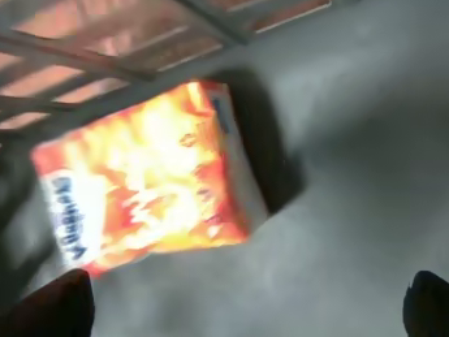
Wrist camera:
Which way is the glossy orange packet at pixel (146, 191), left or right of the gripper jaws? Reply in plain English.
For alignment with the glossy orange packet at pixel (146, 191), the direction of travel is left.
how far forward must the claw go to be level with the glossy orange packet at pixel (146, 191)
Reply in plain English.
Moving straight along its axis, the tool tip reaches the level of the glossy orange packet at pixel (146, 191) after 48 millimetres.
